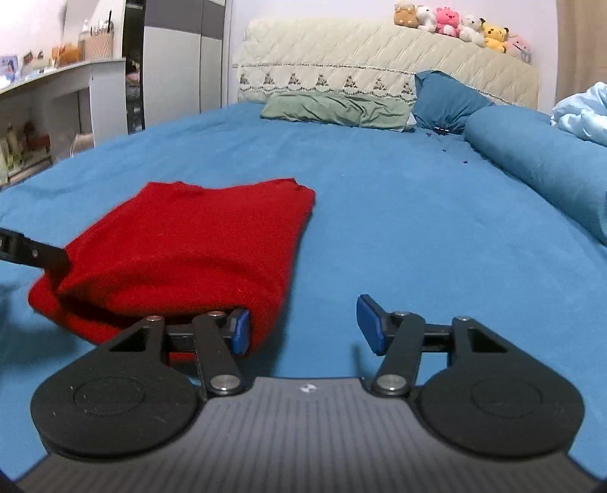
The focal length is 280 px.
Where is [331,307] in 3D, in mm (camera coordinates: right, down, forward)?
(15, 46, 191)

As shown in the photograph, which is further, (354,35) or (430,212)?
(354,35)

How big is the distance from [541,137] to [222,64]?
1706 millimetres

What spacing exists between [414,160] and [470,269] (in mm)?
426

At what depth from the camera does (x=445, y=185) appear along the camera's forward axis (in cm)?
45.3

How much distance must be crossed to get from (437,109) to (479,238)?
107.1 centimetres

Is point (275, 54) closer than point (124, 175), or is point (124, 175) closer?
point (124, 175)

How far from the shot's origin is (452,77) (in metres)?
1.097

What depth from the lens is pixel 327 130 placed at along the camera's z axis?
0.885 m

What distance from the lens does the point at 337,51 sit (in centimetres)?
123.1

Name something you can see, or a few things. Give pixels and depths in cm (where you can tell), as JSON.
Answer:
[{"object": "dark blue pillow", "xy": [448, 101], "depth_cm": 106.5}, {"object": "blue bolster", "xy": [538, 162], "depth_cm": 44.3}, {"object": "green pillow", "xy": [337, 108], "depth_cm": 103.2}, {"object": "light blue duvet", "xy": [584, 113]}]

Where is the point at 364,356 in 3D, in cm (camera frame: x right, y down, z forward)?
(3.3, 6.9, 15.7)

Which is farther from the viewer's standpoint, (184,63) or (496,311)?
(184,63)

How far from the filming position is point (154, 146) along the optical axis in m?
0.612

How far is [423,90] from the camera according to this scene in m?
1.156

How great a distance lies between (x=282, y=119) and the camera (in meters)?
1.068

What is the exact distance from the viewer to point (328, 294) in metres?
0.203

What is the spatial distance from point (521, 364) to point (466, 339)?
22 millimetres
